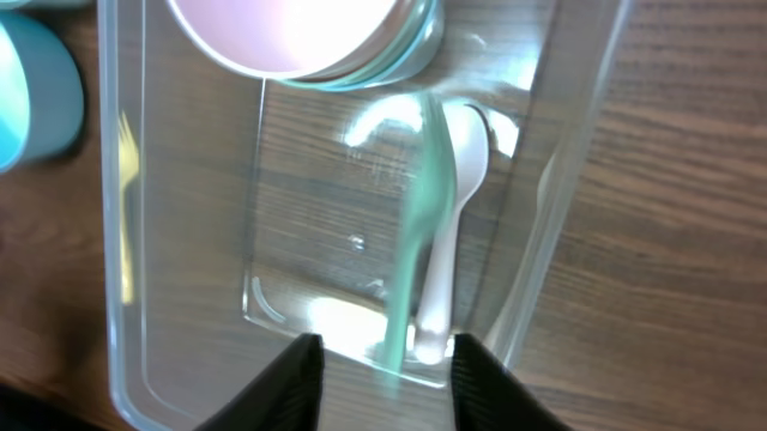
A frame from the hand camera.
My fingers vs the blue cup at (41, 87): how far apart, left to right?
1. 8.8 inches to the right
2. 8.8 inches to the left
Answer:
2
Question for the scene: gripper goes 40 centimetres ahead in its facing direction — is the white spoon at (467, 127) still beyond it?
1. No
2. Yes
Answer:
1
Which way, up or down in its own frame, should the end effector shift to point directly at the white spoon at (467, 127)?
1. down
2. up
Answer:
2
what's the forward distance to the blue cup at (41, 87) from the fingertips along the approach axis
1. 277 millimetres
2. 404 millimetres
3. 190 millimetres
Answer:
3
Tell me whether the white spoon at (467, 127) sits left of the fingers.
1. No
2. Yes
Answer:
1
